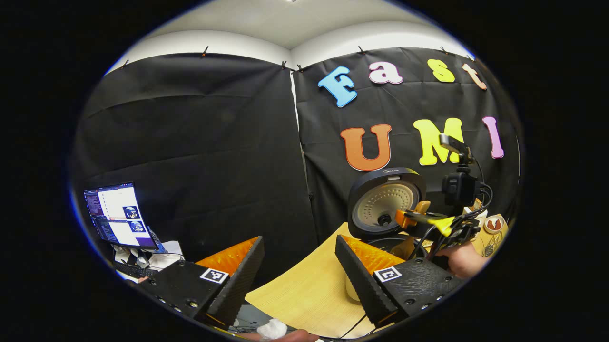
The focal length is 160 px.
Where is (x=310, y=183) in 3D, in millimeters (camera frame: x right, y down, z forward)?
(58, 100, 1079)

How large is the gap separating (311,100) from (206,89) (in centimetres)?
73.8

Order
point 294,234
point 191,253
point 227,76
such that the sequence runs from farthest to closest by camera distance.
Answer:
point 294,234, point 227,76, point 191,253

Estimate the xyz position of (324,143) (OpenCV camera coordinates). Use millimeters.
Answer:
(147, -211, 998)

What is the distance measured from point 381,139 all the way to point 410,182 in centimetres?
58.7

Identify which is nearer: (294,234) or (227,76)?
(227,76)

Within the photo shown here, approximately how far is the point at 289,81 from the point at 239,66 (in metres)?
0.437

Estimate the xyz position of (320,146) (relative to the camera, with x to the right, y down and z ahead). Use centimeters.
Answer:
(12.0, -19.1, 101.7)

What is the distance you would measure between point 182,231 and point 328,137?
1080mm

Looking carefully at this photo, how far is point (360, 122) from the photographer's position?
0.846m

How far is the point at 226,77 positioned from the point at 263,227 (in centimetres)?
109.8

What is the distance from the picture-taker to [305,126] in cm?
106.6

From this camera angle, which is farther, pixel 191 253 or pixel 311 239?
pixel 311 239

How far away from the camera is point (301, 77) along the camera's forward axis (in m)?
1.029

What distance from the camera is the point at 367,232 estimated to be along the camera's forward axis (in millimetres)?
371

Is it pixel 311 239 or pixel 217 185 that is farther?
pixel 311 239

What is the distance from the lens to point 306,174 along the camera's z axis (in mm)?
1084

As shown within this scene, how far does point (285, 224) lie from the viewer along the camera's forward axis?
0.936 m

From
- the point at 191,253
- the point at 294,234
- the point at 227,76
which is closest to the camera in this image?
the point at 191,253

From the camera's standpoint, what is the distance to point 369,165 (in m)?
0.839

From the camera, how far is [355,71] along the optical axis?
0.797 meters

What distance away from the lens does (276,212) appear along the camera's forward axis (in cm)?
90.2

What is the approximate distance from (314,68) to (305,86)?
208mm
